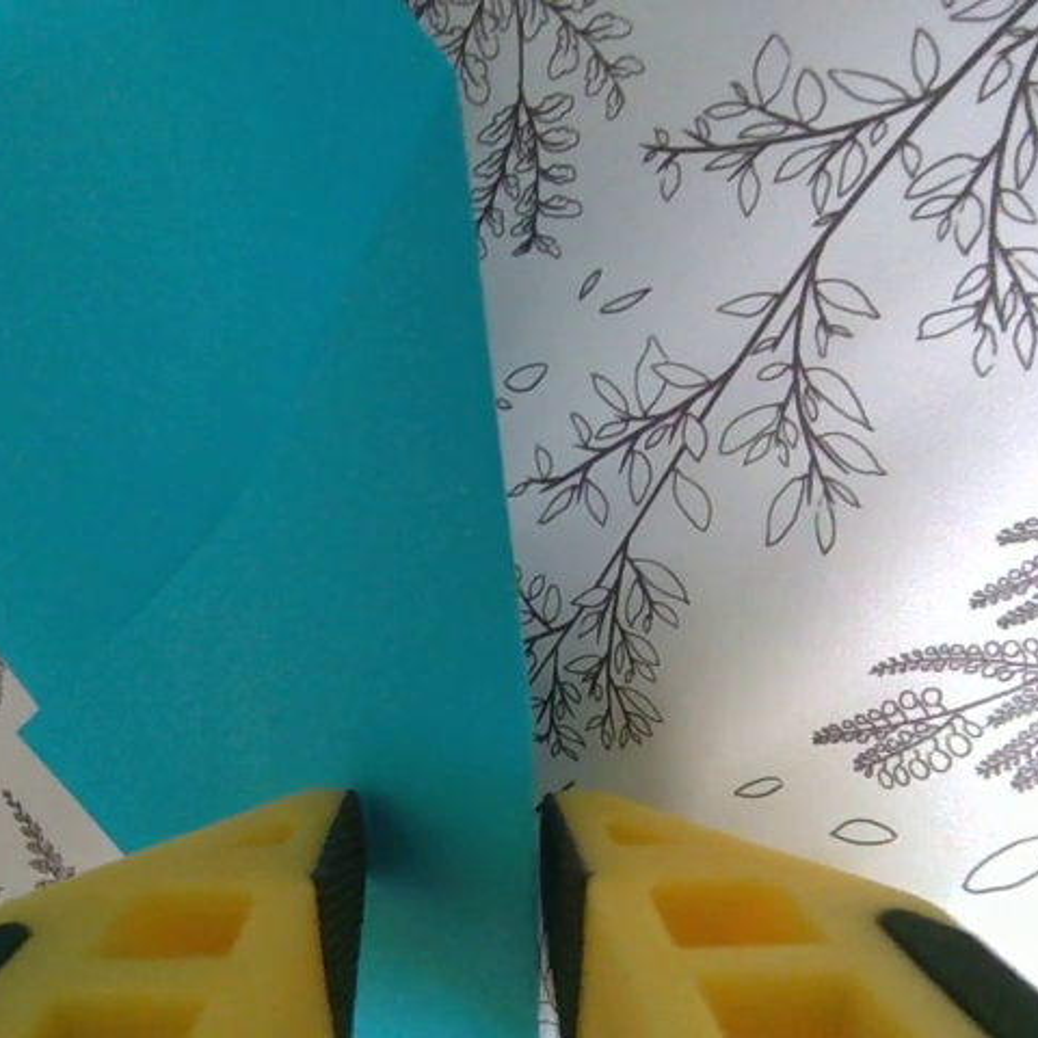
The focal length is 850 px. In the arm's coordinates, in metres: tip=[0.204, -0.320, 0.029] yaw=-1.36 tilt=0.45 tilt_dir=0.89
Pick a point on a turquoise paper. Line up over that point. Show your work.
Turquoise paper: pixel (109, 275)
Going straight down, the gripper lands at: (473, 794)
Offset right in the image ≈ -0.048 m
Offset up in the image ≈ 0.066 m
Image right, in the arm's axes = (cos(yaw), sin(yaw)) = (cos(-1.36), sin(-1.36)) = (0.209, -0.978)
Image up, in the arm's axes = (-sin(yaw), cos(yaw)) = (0.978, 0.209)
Move = offset right · image right + offset up · image up = -0.048 · (0.209, -0.978) + 0.066 · (0.978, 0.209) = (0.055, 0.061) m
New position = tip + move = (0.204, -0.320) + (0.055, 0.061) = (0.259, -0.259) m
Distance to move = √(0.055² + 0.061²) = 0.082 m
Already lined up (within 0.02 m)? 0.082 ≥ 0.02, so no
